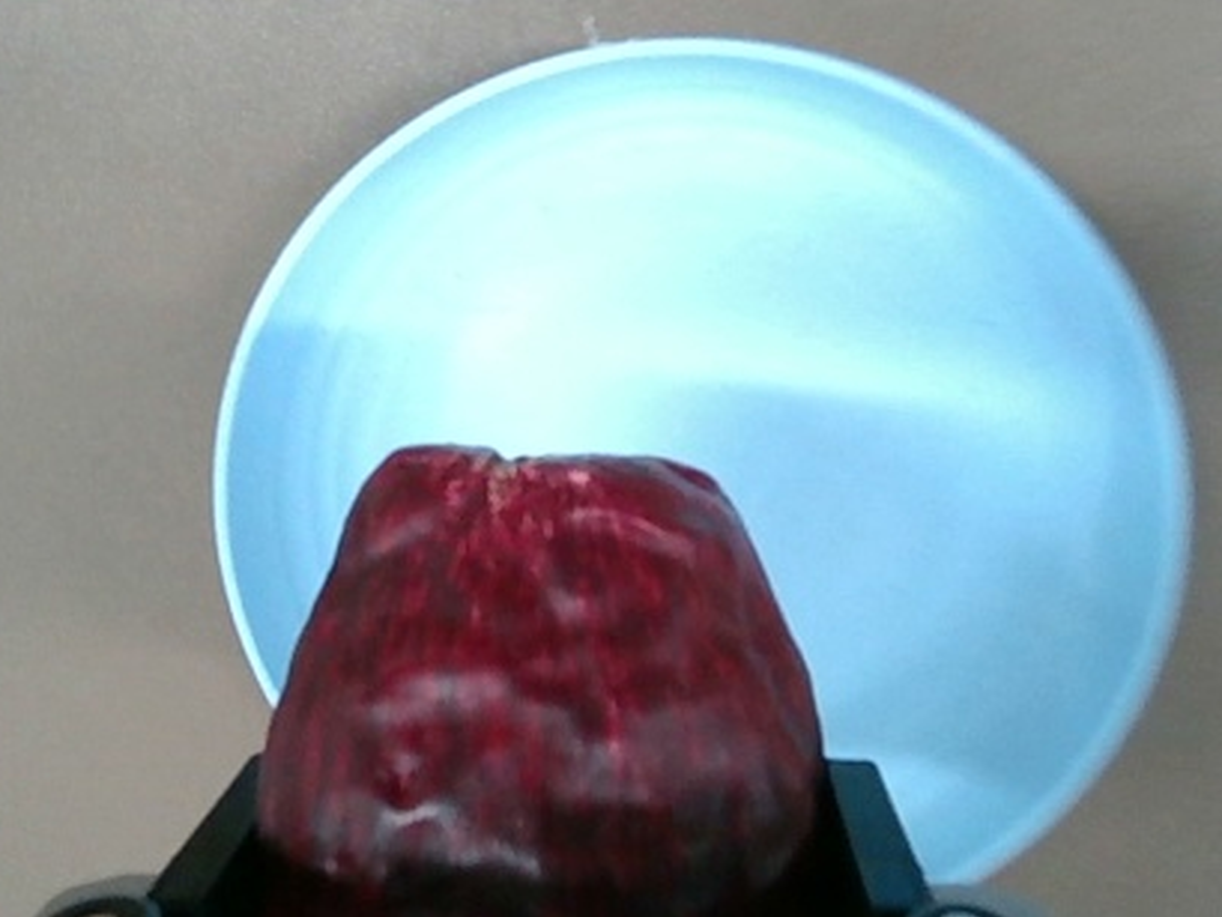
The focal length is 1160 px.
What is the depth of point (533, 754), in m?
0.114
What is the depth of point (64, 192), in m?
0.256
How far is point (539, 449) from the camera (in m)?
0.252
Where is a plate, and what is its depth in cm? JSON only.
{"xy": [739, 261], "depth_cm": 24.1}
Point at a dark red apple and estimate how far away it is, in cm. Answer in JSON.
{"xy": [548, 742], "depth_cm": 11.5}
